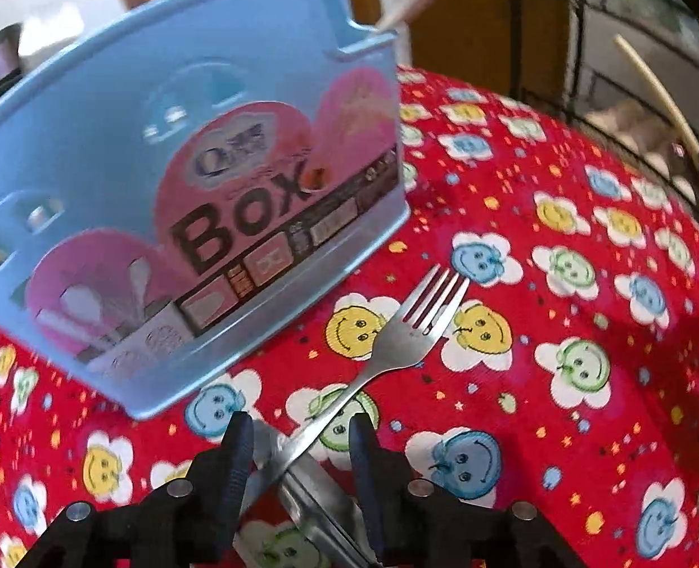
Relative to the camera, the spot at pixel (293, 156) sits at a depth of 112 mm.
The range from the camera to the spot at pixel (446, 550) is 52 mm.
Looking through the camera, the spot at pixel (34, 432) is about 133 mm away.
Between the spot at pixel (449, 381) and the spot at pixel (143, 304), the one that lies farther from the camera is the spot at pixel (449, 381).
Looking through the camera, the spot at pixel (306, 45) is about 91 mm away.
